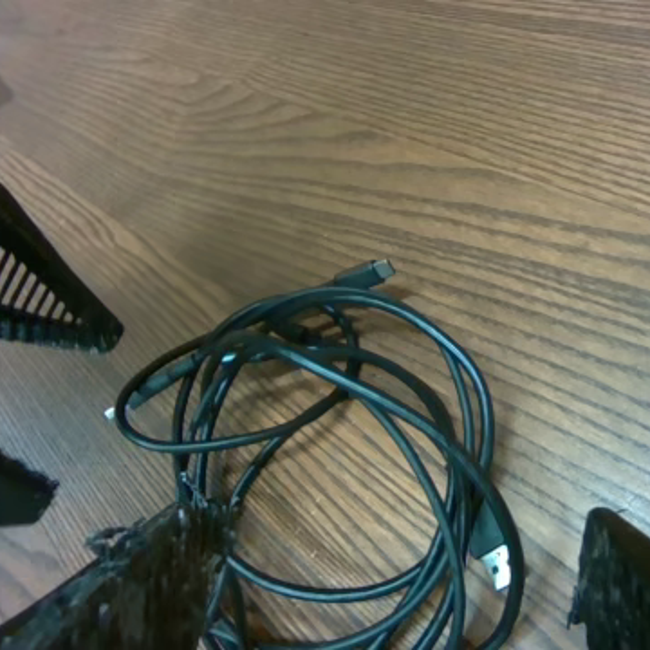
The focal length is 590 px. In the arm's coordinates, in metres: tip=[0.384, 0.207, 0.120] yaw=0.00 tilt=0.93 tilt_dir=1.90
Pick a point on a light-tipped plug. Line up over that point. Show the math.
Light-tipped plug: at (493, 564)
Spot straight below the gripper: (550, 567)
Offset right in the image ~ -0.020 m
Offset up in the image ~ 0.001 m
Image right, in the arm's axes = (cos(yaw), sin(yaw)) = (cos(0.00), sin(0.00)) = (1.000, 0.000)
Image up, in the arm's axes = (-sin(yaw), cos(yaw)) = (0.000, 1.000)
Move = offset right * image right + offset up * image up = -0.020 * (1.000, 0.000) + 0.001 * (0.000, 1.000) = (-0.020, 0.001) m
Target = tip + move = (0.384, 0.207) + (-0.020, 0.001) = (0.364, 0.208) m
Length of the move = sqrt((-0.020)**2 + 0.001**2) = 0.02002 m
Already lined up (within 0.02 m)? 0.02002 >= 0.02, so no
